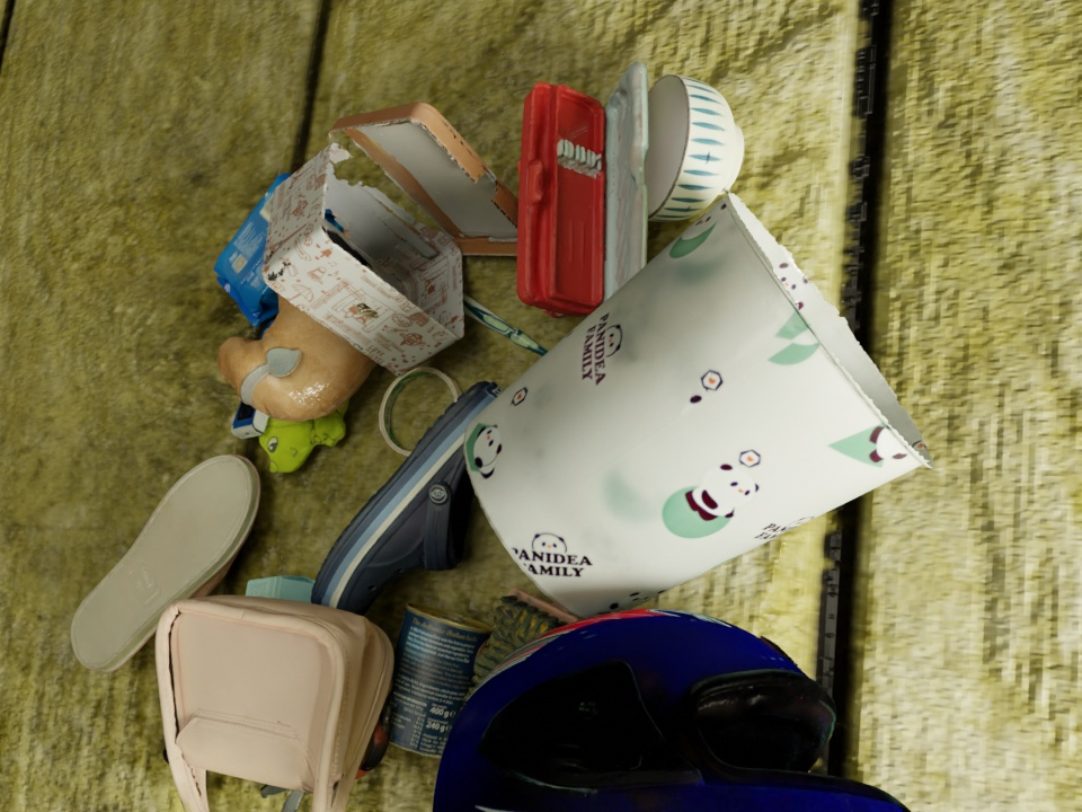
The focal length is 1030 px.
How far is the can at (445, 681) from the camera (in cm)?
86.4
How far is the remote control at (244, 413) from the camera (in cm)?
104.2
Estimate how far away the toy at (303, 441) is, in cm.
101.8
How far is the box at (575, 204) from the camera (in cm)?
84.1
